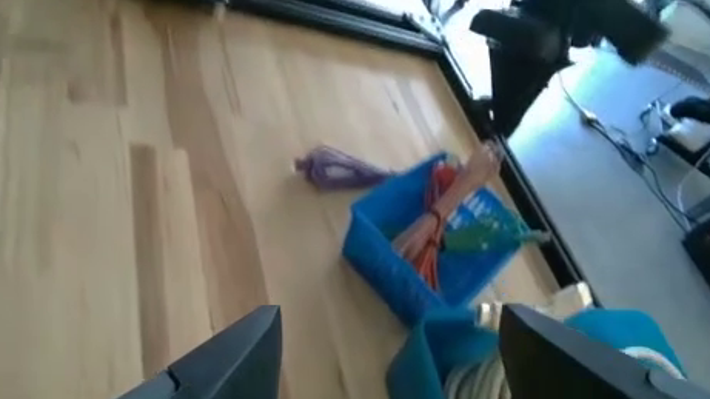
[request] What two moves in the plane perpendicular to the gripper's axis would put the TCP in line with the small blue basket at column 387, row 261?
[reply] Right: 1.5 cm, then down: 9.5 cm
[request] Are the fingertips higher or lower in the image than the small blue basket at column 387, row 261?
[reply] Lower
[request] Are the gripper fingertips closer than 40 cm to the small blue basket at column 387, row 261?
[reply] Yes
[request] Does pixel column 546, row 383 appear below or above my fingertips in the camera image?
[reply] Below
